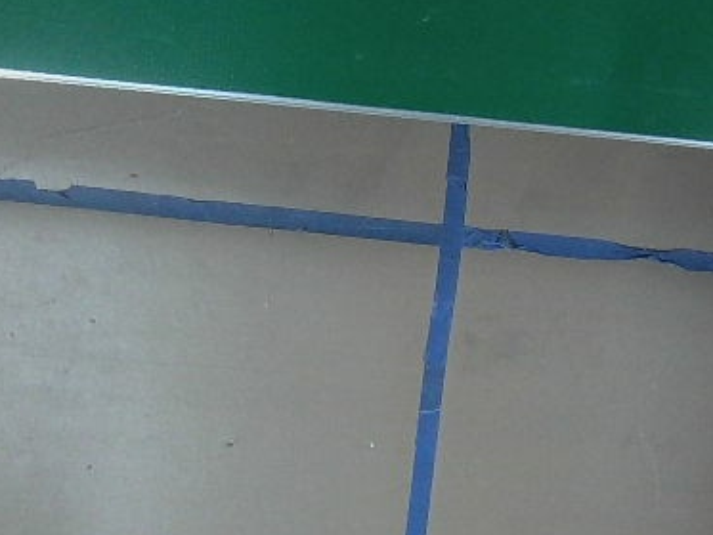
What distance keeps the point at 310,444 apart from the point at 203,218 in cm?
11.8

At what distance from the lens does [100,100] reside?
406 mm

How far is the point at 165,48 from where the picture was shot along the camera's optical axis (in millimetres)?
335

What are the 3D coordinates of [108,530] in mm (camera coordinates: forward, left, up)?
(430, 121, -128)

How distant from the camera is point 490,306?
1.367ft

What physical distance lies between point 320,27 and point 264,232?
4.34 inches

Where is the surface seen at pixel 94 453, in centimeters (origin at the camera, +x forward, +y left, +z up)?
(42.5, 12.6, -9.0)

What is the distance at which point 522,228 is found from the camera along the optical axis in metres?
0.412

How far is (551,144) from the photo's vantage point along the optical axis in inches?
16.05

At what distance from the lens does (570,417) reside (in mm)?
423

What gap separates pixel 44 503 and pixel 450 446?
0.649 ft

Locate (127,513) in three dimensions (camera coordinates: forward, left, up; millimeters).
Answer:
(429, 112, -120)

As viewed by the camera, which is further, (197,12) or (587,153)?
(587,153)

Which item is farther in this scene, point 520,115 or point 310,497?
point 310,497

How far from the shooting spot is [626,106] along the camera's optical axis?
1.101ft

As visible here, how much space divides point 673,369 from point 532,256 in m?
0.089

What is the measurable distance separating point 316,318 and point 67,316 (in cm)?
11.5

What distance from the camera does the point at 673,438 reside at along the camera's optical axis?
424mm

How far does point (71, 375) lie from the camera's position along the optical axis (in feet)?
1.381

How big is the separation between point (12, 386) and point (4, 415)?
1.5 cm
